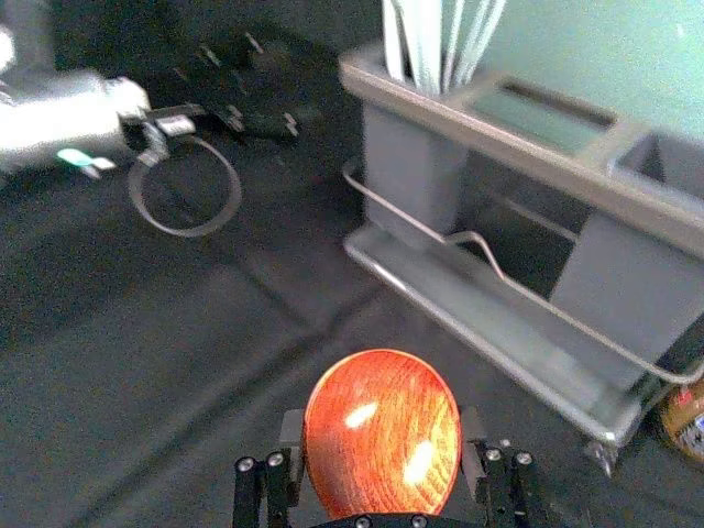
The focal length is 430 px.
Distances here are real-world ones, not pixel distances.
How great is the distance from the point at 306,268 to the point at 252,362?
0.285 feet

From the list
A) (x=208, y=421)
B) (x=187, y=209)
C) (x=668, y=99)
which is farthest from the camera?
(x=668, y=99)

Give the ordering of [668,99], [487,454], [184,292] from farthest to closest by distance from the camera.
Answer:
1. [668,99]
2. [184,292]
3. [487,454]

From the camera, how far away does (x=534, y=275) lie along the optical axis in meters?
0.346

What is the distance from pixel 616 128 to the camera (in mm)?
198

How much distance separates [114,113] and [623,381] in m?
0.364

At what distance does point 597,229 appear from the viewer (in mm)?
197

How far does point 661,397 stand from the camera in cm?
25.2

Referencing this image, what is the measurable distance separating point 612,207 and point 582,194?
0.042 feet

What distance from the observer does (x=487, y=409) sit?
0.931 feet

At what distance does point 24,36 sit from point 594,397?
1.250 ft

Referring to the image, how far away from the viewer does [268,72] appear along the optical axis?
0.400 meters

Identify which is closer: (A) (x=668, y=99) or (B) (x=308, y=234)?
(B) (x=308, y=234)

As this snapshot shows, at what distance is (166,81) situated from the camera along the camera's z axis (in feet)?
1.046

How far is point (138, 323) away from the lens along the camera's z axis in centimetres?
34.3

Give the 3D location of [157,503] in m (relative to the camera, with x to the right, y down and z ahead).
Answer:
(-0.121, 0.149, 0.268)

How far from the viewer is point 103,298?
359 millimetres

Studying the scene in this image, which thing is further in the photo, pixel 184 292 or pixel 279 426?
pixel 184 292

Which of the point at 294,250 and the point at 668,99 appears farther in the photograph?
the point at 668,99

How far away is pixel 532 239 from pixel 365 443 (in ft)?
0.897

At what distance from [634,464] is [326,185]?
31.6 centimetres

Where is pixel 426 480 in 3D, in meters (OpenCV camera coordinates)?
(0.027, 0.077, 0.154)

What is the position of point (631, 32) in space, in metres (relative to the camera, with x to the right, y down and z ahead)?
(0.405, -0.336, 0.619)
